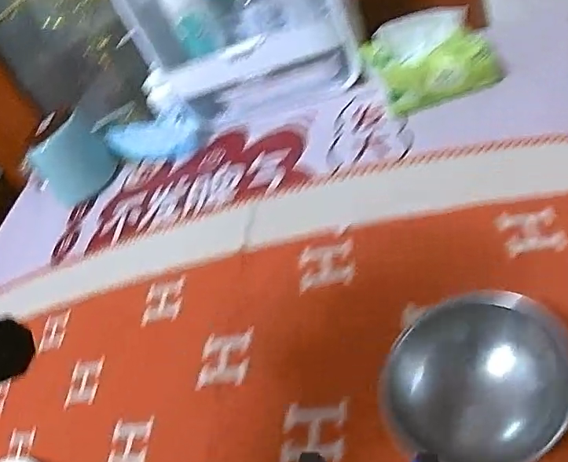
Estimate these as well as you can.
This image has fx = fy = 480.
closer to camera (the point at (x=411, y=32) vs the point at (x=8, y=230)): point at (x=411, y=32)
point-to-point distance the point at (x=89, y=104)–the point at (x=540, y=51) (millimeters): 770
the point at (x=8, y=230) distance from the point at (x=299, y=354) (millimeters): 724
